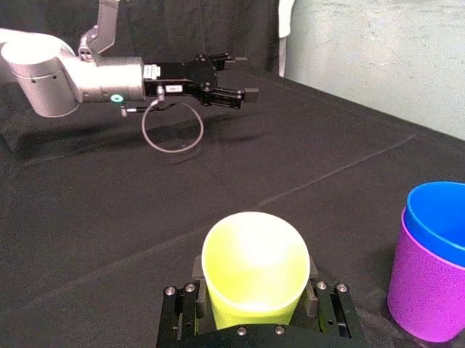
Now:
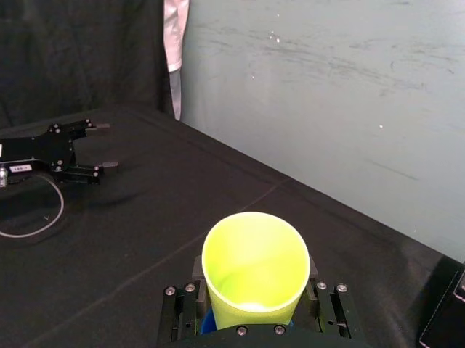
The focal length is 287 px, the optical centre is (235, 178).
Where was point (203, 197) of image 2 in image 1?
[331, 140]
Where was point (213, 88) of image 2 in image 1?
[321, 55]
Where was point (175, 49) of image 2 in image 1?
[286, 15]
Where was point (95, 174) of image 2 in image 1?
[239, 96]
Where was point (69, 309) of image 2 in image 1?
[216, 214]
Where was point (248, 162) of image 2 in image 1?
[376, 115]
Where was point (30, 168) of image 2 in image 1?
[180, 89]
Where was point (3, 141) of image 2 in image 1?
[160, 64]
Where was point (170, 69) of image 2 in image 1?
[280, 35]
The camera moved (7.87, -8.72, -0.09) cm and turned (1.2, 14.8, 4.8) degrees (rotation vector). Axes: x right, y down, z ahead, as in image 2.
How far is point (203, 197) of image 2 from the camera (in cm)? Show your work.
In image 1: (331, 140)
Lens distortion: small
With the camera's turn undone = (331, 140) rotated by (-1.2, -14.8, -4.8) degrees = (250, 143)
Disparity in y = 143 - 197 = -54 px
Pixels from centre = 143 - 178 = -35 px
Depth = (focal length * move down - pixels from centre * move ahead) / disparity = (287 * (-8.72) - (-35) * (-0.09)) / (-54) = (-2502.64 - 3.15) / (-54) = -2505.79 / (-54) = 46.4 cm
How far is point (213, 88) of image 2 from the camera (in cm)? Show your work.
In image 1: (321, 55)
Lens distortion: small
With the camera's turn undone = (321, 55) rotated by (-1.2, -14.8, -4.8) degrees = (234, 63)
Disparity in y = 63 - 88 = -25 px
Pixels from centre = 63 - 178 = -115 px
Depth = (focal length * move down - pixels from centre * move ahead) / disparity = (287 * (-8.72) - (-115) * (-0.09)) / (-25) = (-2502.64 - 10.35) / (-25) = -2512.99 / (-25) = 100.5 cm
